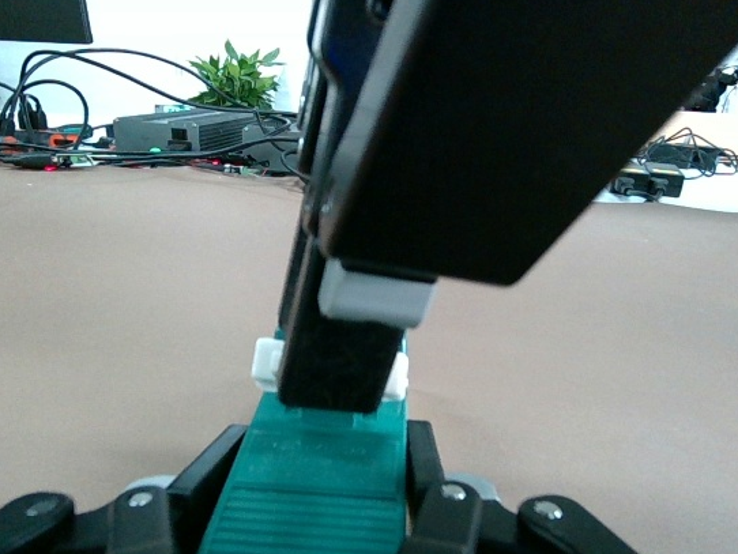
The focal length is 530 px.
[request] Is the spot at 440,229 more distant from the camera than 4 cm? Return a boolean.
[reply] True
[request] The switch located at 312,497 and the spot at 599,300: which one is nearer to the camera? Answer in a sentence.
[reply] Out of the switch located at 312,497 and the spot at 599,300, closest to the camera is the switch located at 312,497.
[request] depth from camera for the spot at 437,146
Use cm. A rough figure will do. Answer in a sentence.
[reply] The depth of the spot at 437,146 is 7 cm.
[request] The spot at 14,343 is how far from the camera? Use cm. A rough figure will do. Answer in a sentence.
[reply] From the viewpoint of this photo, the spot at 14,343 is 24 cm away.
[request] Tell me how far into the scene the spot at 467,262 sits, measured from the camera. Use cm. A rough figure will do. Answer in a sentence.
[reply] The camera is separated from the spot at 467,262 by 9 cm.
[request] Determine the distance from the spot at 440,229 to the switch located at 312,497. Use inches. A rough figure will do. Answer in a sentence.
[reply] Measured point to point, the spot at 440,229 and the switch located at 312,497 are 3 in apart.
